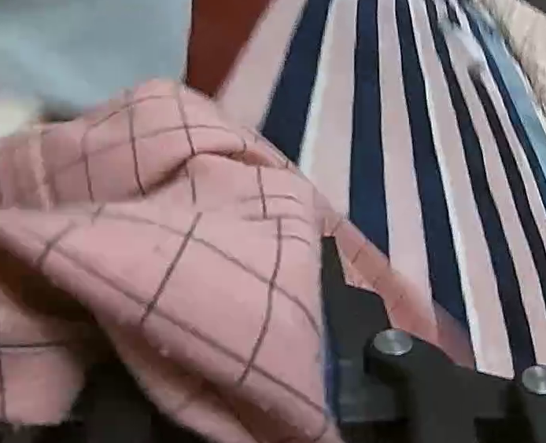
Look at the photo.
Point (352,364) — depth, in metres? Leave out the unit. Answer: 0.085
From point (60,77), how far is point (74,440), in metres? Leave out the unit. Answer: 0.206
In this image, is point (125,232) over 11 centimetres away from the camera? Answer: no
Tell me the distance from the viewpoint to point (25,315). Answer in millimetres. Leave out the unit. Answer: 72
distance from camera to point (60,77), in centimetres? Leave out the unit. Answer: 22.8
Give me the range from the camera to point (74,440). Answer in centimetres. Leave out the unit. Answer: 7.3
